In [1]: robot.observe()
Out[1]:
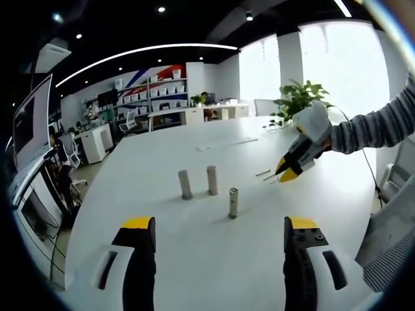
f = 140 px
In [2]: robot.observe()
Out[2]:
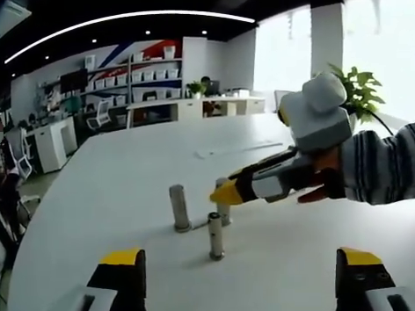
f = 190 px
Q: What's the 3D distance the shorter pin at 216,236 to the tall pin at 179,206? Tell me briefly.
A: Best guess: 6.9 cm.
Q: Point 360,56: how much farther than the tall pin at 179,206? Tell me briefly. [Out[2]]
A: That's about 138.5 cm.
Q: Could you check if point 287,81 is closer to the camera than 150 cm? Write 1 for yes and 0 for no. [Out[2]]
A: 0
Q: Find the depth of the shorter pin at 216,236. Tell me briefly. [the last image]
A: About 17.8 cm from the camera.
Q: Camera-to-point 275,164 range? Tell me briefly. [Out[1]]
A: It's roughly 40.9 cm from the lens.
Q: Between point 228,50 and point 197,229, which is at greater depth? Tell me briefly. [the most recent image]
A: Point 228,50 sits farther back.
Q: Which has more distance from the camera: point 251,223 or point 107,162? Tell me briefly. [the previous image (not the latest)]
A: That would be point 107,162.
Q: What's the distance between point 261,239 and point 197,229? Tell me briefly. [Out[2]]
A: It's about 8.9 cm.
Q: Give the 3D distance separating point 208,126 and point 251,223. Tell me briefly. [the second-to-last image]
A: I get 83.9 cm.
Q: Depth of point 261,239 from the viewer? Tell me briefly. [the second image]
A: I'd say 21.6 cm.
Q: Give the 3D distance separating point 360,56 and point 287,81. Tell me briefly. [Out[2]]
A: I get 158.2 cm.
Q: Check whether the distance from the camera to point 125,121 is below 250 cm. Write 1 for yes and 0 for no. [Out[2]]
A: 0
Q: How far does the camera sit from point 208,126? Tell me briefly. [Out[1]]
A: About 97.4 cm.
